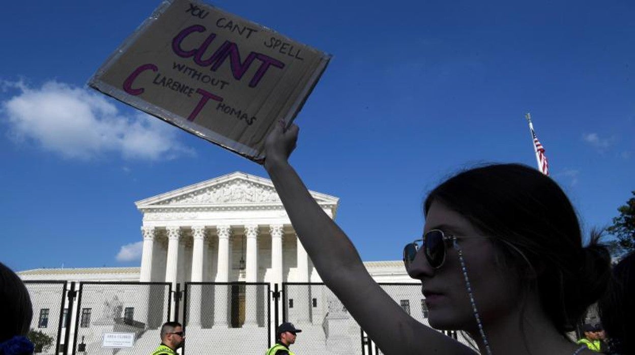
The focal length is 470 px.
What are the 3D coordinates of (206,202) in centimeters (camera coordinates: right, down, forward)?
(-1246, 278, 5266)

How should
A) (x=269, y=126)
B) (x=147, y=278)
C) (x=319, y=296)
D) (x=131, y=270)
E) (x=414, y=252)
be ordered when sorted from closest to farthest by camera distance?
(x=414, y=252)
(x=269, y=126)
(x=319, y=296)
(x=147, y=278)
(x=131, y=270)

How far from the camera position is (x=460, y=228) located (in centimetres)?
146

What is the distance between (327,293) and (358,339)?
3939 mm

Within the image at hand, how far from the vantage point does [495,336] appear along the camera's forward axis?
1405 millimetres

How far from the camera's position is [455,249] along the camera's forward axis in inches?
56.2

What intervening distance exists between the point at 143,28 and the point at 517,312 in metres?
2.01

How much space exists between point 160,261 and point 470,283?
56.8 metres

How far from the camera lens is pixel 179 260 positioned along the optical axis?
54.3 meters

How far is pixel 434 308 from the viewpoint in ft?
4.71

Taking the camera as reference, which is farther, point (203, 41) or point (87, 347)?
point (87, 347)

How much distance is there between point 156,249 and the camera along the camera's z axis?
53156 millimetres

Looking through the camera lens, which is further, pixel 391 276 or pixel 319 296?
pixel 391 276

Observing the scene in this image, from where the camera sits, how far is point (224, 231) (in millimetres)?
51781

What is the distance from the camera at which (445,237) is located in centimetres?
146

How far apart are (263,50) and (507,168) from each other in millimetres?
1246

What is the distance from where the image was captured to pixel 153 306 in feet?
48.3

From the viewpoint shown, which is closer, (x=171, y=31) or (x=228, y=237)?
(x=171, y=31)

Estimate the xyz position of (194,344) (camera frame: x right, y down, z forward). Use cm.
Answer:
(-459, 624, 1745)

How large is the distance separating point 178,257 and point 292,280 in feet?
43.4

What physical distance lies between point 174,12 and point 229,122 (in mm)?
661

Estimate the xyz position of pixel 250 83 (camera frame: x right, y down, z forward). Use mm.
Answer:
(-311, -433, 2156)

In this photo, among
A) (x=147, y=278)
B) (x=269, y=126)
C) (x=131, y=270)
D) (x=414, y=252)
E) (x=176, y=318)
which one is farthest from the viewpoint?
(x=131, y=270)
